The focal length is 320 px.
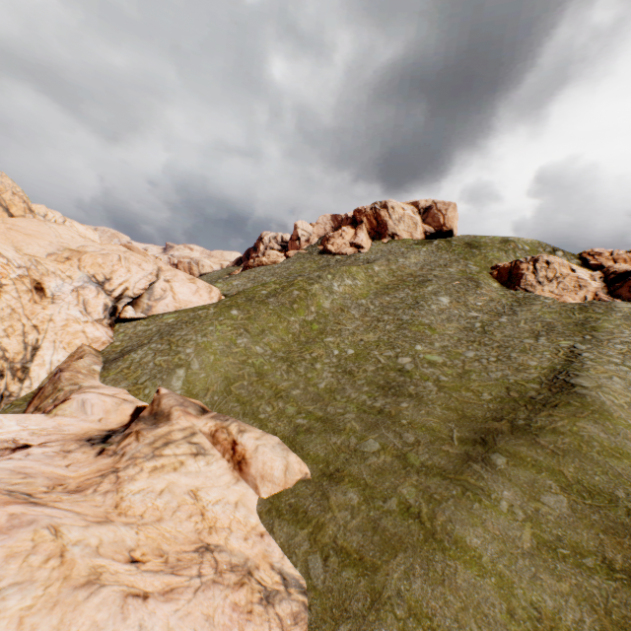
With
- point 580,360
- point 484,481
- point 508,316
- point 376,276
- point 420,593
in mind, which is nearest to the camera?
point 420,593

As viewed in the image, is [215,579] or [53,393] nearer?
[215,579]

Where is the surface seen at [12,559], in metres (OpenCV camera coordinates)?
(-6.75, 5.44, 7.03)

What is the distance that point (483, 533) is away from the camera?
12.5 meters

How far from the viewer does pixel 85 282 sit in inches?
1328

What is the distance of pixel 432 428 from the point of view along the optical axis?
64.7ft

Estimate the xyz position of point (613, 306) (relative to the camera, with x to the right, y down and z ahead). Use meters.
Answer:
(36.01, -1.13, 38.09)

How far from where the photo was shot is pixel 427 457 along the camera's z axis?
17.0 meters

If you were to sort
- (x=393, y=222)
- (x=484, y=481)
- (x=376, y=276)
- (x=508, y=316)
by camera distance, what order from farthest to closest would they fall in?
(x=393, y=222), (x=376, y=276), (x=508, y=316), (x=484, y=481)

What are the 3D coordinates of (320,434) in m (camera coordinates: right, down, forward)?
(0.35, 7.70, 20.45)

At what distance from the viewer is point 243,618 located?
8766mm

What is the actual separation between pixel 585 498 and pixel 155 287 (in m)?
43.6

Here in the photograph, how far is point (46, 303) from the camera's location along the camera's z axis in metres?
29.2

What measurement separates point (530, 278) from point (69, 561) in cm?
5710

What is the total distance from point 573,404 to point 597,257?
59.6 m

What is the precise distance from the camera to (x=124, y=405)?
70.2 feet

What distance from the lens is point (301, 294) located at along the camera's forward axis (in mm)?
43625

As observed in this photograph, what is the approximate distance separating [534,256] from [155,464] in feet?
195

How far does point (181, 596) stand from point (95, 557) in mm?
2370

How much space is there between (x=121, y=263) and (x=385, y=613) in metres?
39.6

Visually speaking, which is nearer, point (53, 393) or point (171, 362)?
point (53, 393)

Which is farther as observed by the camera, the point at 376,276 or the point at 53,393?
the point at 376,276

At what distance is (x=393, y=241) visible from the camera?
77.8 metres
